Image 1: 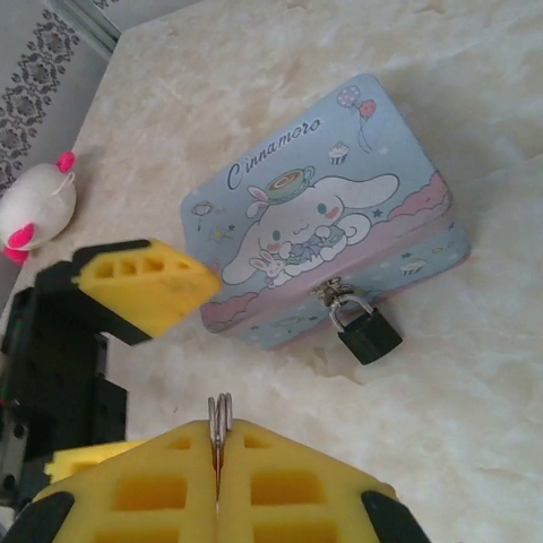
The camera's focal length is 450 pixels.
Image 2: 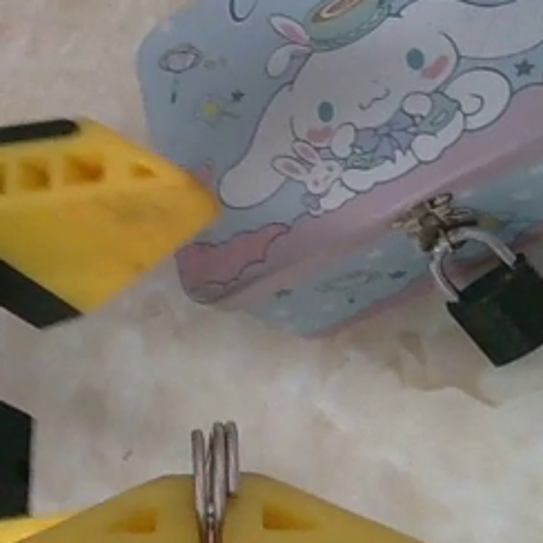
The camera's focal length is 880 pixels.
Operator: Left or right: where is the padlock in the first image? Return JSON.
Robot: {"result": "right"}
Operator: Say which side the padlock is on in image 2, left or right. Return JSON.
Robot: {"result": "right"}
